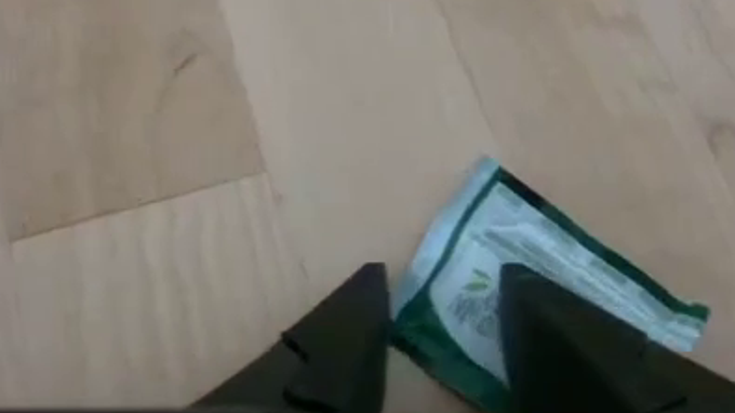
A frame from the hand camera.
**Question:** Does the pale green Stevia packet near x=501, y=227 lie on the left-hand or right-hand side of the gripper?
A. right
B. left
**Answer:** A. right

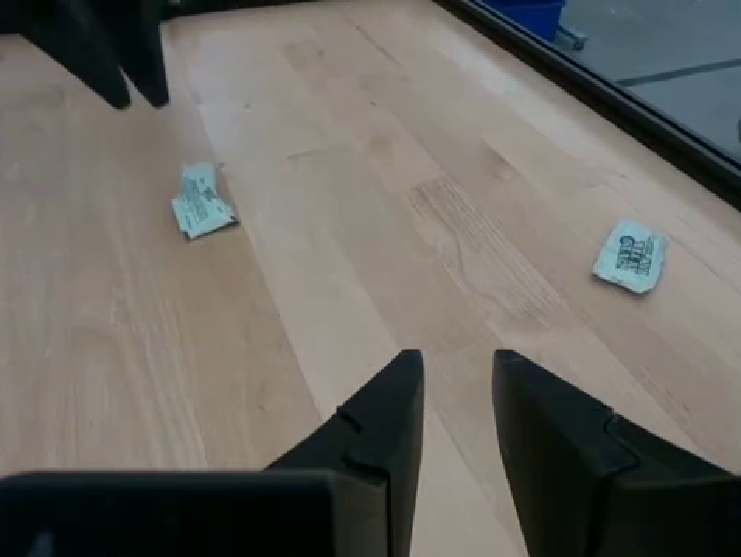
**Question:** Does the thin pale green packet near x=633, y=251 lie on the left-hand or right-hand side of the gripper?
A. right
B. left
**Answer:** A. right

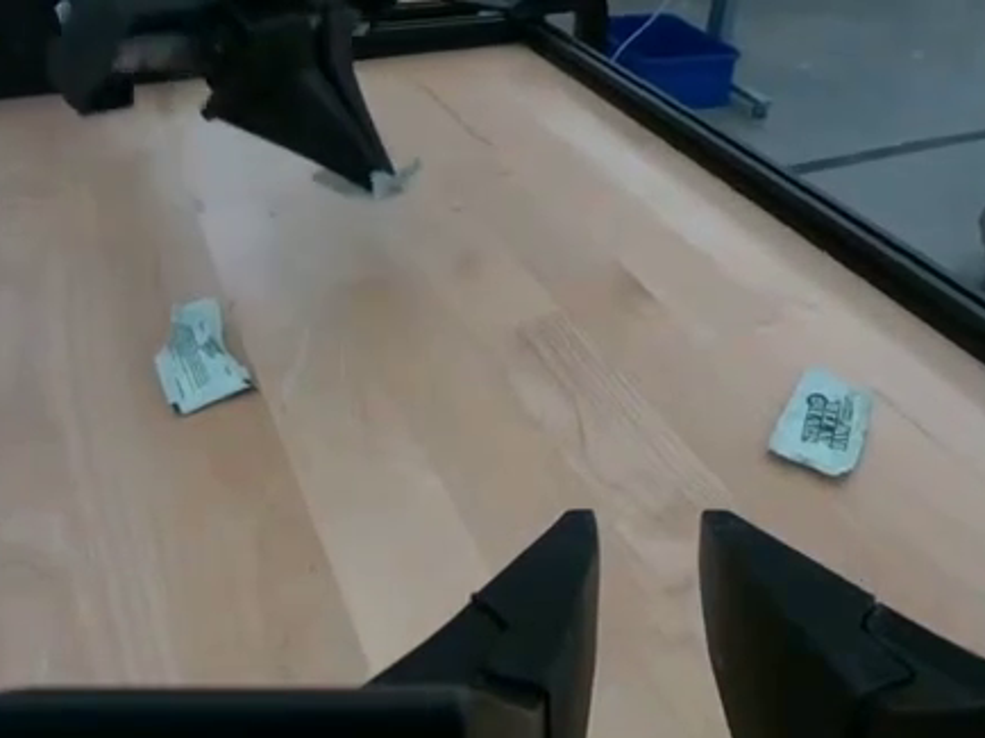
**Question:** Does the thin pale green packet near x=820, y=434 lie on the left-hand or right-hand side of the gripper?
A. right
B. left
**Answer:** A. right

